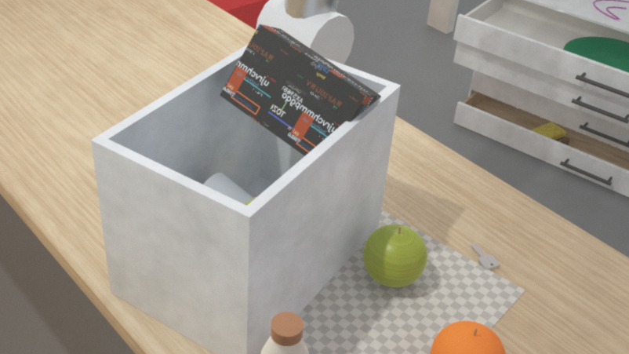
greater camera distance (the key at (485, 260), the box at (294, 89)) = The key
greater camera distance (the point at (190, 334), the point at (536, 252)) = The point at (536, 252)
greater camera distance (the point at (244, 184), the point at (414, 237)) = The point at (244, 184)
greater camera distance (the point at (364, 197), the point at (6, 155)) = The point at (6, 155)
